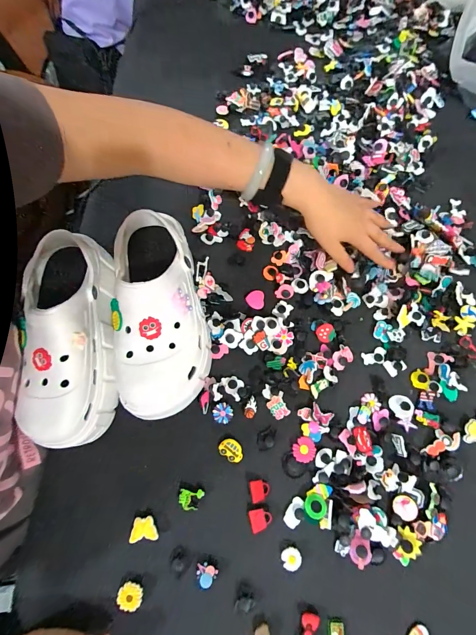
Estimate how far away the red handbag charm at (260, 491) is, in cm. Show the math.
Edges: (259, 479), (259, 503)
True span ≈ 2.8 cm
Apparent span = 503 − 479 = 24 px
Focal length ≈ 300 px
Depth = focal length × true span / apparent span = 300 × 2.8 / 24 = 35.0 cm
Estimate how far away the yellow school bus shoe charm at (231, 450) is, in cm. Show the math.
Edges: (231, 438), (231, 463)
True span ≈ 3.0 cm
Apparent span = 463 − 438 = 25 px
Depth = focal length × true span / apparent span = 300 × 3.0 / 25 = 36.0 cm
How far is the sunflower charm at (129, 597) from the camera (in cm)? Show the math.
Edges: (129, 580), (129, 613)
True span ≈ 3.4 cm
Apparent span = 613 − 580 = 33 px
Depth = focal length × true span / apparent span = 300 × 3.4 / 33 = 30.9 cm
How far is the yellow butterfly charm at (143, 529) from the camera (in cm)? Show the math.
Edges: (129, 535), (158, 535)
True span ≈ 3.2 cm
Apparent span = 158 − 129 = 29 px
Depth = focal length × true span / apparent span = 300 × 3.2 / 29 = 33.1 cm
